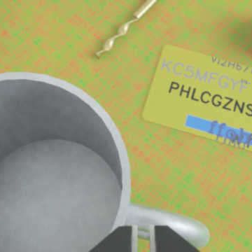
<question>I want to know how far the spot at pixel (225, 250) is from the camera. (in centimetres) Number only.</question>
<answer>22.5</answer>
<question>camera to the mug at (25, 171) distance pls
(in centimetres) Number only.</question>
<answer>23.5</answer>
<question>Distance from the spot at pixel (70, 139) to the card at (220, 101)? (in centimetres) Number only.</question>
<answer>9.4</answer>
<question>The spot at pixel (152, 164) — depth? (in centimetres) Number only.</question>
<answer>24.0</answer>
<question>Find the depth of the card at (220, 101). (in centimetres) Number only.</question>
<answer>25.2</answer>
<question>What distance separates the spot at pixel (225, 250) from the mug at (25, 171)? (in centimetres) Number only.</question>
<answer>12.0</answer>
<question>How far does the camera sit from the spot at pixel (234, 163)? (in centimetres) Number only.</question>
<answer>24.0</answer>
